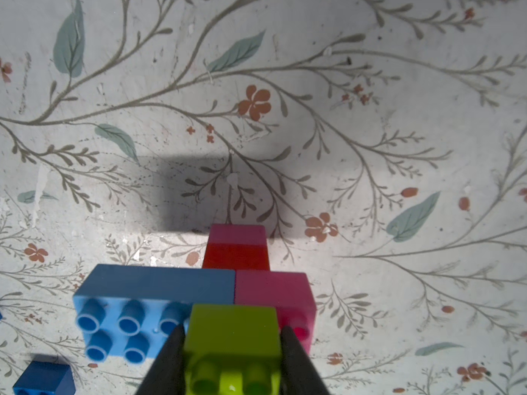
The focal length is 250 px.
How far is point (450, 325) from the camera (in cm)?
17.1
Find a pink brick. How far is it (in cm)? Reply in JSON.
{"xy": [280, 290], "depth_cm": 10.5}
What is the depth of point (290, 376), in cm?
7.1
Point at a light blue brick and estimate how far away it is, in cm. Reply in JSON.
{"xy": [131, 302], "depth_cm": 10.0}
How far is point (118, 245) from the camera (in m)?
0.160
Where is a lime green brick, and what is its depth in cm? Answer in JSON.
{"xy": [232, 349], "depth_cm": 8.0}
